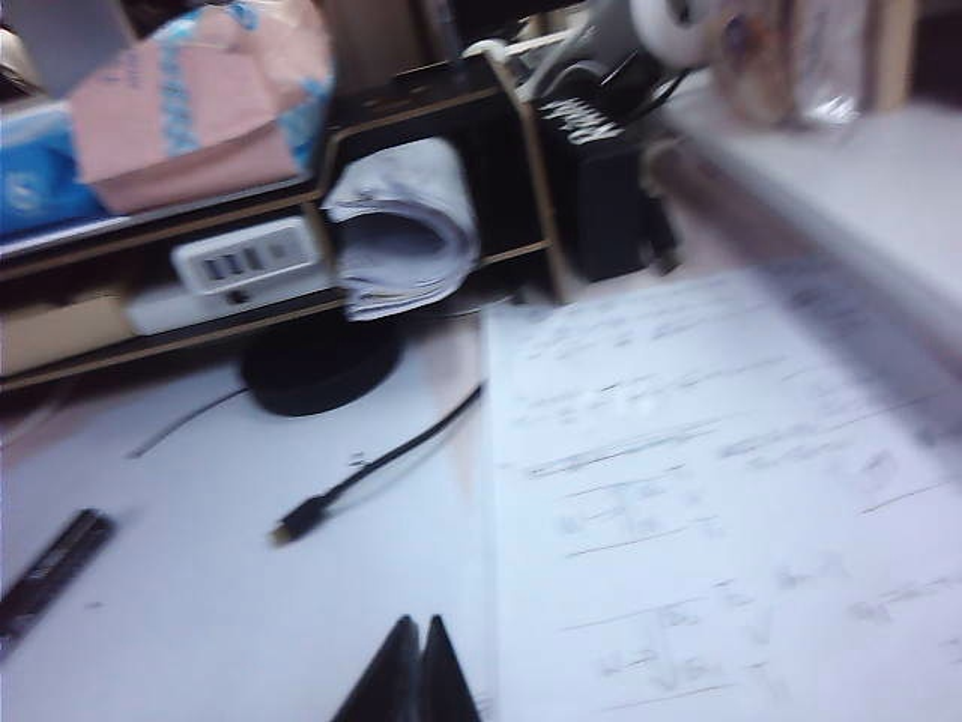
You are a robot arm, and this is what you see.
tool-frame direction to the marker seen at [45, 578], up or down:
Down.
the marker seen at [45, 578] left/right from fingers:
Left: 194 mm.
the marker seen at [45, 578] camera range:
309 mm.
